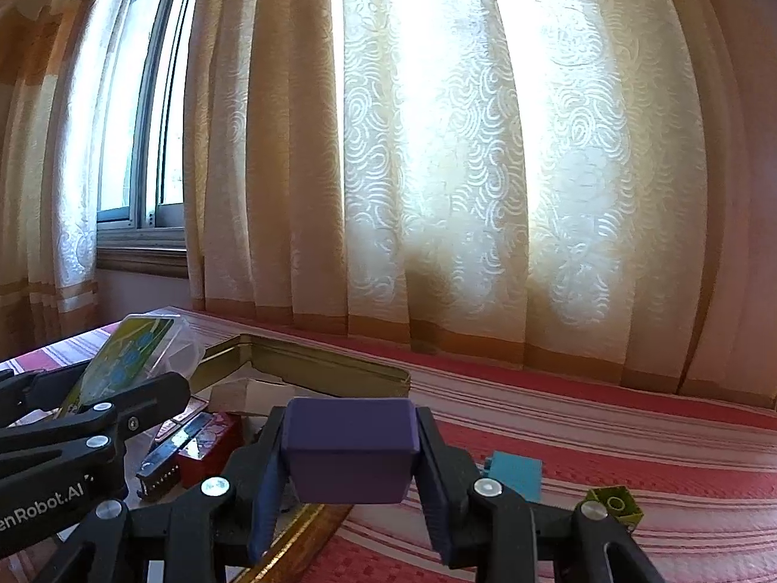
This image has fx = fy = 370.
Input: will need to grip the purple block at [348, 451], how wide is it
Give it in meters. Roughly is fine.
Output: 0.04 m
